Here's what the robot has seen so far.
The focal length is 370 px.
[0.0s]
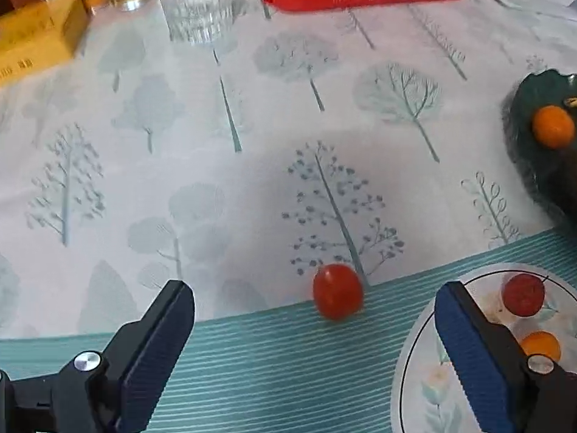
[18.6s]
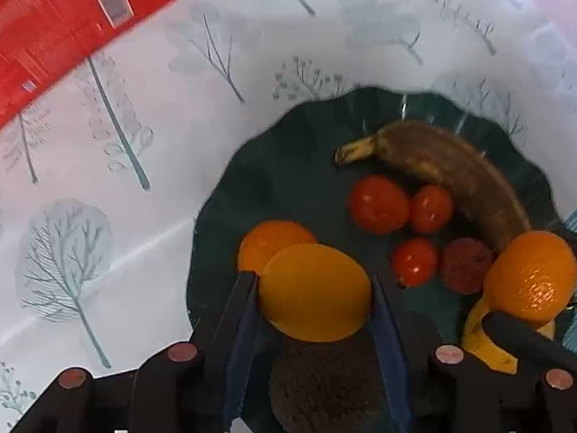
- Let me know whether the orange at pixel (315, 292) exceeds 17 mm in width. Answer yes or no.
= yes
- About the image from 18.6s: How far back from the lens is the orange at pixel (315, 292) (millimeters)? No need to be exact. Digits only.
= 109
